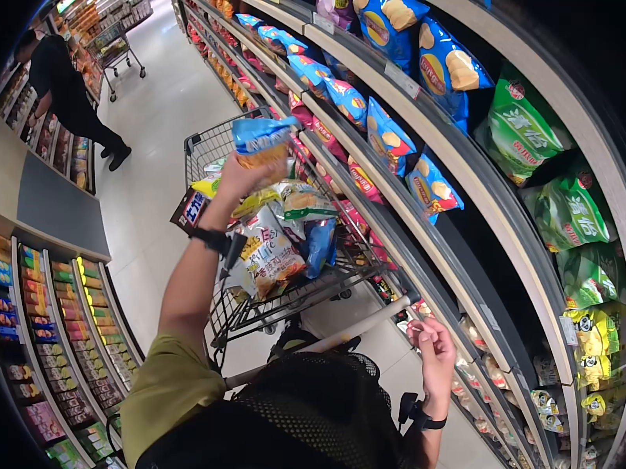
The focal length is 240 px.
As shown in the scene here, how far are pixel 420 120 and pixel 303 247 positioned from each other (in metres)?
0.484

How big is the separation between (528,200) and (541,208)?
5.2 cm

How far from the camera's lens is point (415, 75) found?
358 millimetres

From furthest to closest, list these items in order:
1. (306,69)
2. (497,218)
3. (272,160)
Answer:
1. (306,69)
2. (272,160)
3. (497,218)

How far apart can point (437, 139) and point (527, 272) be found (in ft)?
1.050

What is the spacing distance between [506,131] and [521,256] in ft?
0.781

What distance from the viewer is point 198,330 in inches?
12.91

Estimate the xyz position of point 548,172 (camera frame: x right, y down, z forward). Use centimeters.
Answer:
(51.0, -13.4, 32.4)

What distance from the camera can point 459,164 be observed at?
37.1cm

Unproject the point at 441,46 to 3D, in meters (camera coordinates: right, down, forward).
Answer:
(0.184, -0.281, 0.238)

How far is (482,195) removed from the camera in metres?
0.359

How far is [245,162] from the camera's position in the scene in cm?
45.4

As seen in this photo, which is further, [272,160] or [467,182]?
[272,160]

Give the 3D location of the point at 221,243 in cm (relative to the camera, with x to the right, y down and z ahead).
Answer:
(-16.9, 1.8, 42.4)

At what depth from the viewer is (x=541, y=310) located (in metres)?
0.317

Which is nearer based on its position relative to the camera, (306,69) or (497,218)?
(497,218)

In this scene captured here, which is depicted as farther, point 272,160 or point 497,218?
point 272,160

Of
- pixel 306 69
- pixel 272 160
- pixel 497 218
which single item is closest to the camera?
pixel 497 218

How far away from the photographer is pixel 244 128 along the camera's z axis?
408 millimetres

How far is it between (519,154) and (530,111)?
8.7 cm

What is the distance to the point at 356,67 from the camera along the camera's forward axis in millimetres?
429

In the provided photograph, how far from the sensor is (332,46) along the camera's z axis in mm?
448

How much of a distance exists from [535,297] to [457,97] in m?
0.419
